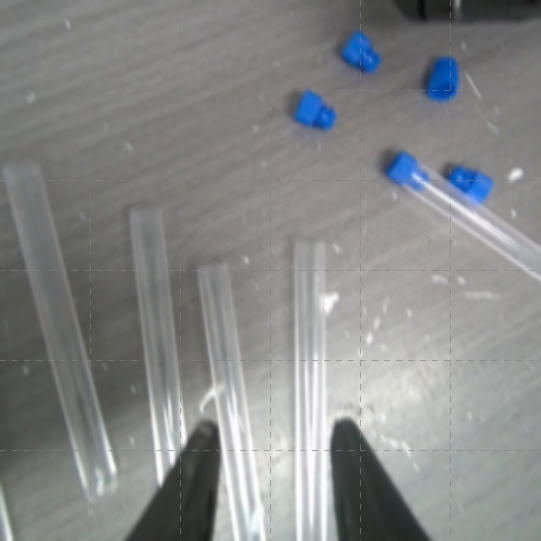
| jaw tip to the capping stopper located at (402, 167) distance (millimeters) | 150 |
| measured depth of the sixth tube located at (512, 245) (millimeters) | 206 |
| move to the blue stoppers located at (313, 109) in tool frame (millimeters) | right 26, up 64, forward 136 |
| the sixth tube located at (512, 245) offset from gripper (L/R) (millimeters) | right 145 |
